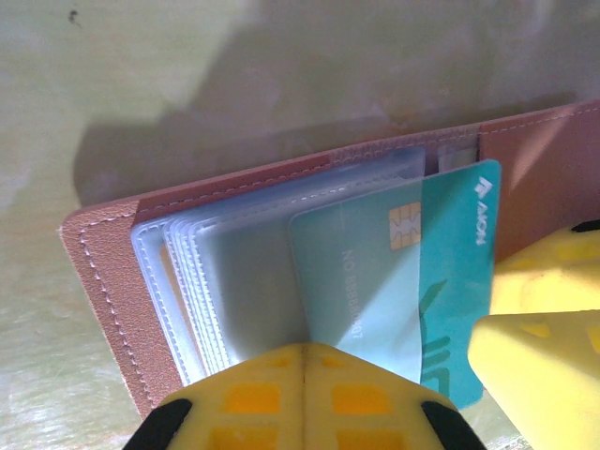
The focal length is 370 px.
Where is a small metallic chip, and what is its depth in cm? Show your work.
Position in the image: (405, 225)
Edges: (404, 204), (404, 247)
Apparent span = 247 - 204 = 43 px
Physical span ≈ 1.1 cm
Distance from the camera = focal length · physical span / apparent span = 370 · 1.1 / 43 = 9.5 cm
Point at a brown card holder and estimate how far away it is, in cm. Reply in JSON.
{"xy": [103, 281], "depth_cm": 7.8}
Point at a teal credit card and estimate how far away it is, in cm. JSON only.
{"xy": [441, 244], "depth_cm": 9.2}
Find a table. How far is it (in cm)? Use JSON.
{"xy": [187, 56], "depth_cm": 7.2}
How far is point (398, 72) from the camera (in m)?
0.089
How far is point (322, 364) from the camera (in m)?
0.078
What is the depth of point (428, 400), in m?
0.064
